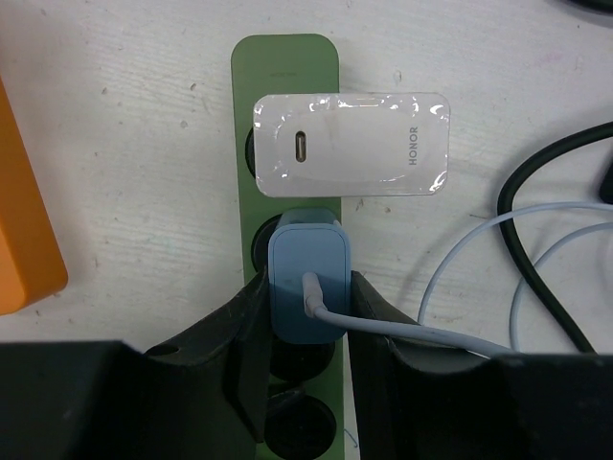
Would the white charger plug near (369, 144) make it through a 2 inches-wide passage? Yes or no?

Yes.

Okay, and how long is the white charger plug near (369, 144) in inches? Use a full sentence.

Tip to tip, the white charger plug near (369, 144) measures about 2.1 inches.

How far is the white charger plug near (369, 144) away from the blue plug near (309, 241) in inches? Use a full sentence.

Measured point to point, the white charger plug near (369, 144) and the blue plug near (309, 241) are 1.4 inches apart.

